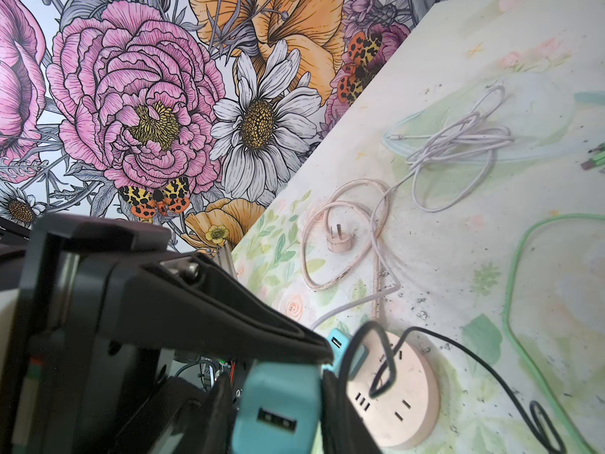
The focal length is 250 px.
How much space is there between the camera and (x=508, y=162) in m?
0.326

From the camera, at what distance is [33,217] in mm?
503

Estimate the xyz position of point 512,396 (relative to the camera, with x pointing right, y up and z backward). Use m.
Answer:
(0.172, -0.132, -0.223)

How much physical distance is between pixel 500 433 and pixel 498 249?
0.156 meters

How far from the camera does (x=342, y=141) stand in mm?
573

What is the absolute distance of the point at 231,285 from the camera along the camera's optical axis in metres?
0.118

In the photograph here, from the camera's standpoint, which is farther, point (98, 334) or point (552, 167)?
point (552, 167)

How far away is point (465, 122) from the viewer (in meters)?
0.395

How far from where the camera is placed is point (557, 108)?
1.063ft

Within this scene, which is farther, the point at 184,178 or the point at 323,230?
the point at 184,178

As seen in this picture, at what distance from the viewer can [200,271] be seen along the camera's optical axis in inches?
4.48

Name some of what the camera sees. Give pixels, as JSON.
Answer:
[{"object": "pink cord", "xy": [338, 240]}, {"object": "black cable", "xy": [482, 362]}]

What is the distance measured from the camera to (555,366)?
219 mm

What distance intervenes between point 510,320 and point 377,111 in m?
0.420

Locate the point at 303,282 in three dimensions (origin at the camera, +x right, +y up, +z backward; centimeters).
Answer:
(-0.1, -9.1, -44.0)

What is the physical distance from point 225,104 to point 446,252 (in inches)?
20.08

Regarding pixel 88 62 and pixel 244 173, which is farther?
pixel 244 173

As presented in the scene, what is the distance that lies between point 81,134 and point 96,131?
1.12 inches
